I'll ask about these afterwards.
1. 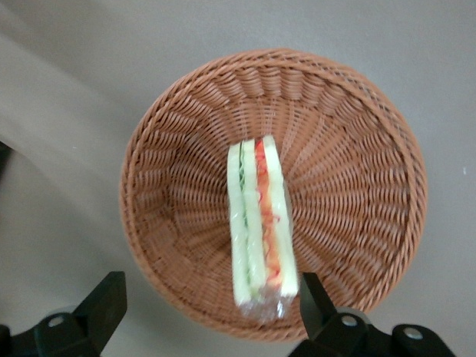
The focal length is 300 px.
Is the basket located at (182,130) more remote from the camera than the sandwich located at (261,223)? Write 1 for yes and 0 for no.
1
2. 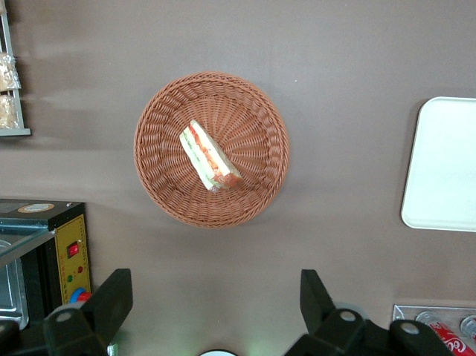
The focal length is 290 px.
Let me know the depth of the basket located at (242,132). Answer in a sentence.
I'd say 57.2 centimeters.
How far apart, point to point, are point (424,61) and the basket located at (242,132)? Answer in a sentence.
I'd say 36.7 centimeters.
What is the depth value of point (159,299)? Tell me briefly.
Depth: 66.6 centimeters.
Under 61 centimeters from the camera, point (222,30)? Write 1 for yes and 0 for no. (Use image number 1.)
1
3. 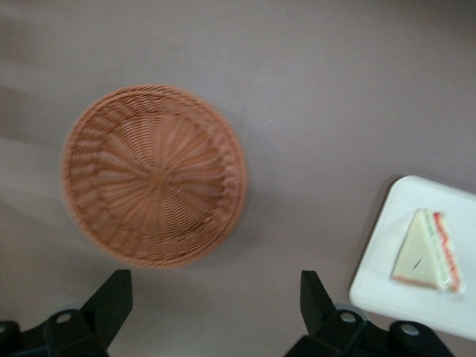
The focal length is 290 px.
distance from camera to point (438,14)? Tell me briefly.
About 47.2 centimeters from the camera.
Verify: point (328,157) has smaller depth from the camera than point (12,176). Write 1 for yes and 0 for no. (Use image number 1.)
1
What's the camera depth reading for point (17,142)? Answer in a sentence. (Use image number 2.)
It's about 60.4 centimeters away.
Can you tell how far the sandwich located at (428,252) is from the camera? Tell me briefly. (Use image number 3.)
Looks like 53.3 centimeters.
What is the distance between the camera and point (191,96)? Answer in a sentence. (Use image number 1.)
It's 27.5 centimeters away.
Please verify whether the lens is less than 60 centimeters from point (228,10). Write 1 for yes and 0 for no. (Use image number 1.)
1
